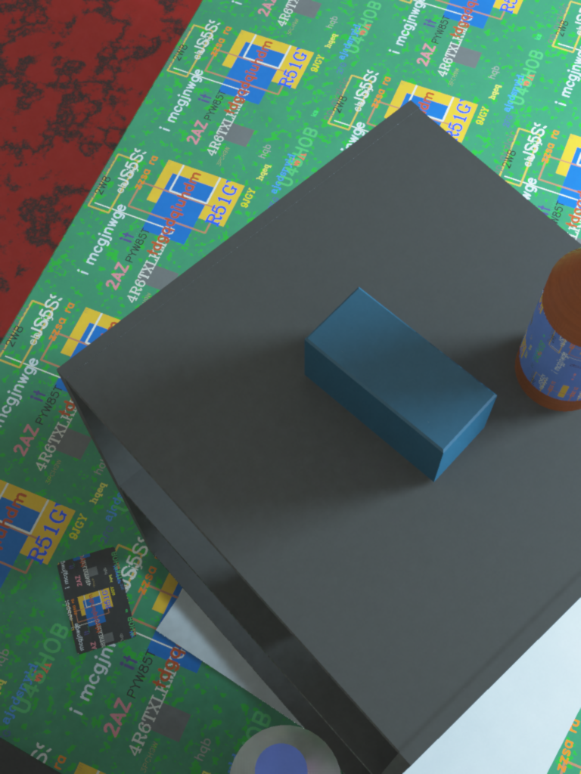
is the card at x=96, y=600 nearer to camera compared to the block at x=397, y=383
no
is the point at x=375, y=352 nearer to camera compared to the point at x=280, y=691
yes
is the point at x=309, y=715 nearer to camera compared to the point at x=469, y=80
yes
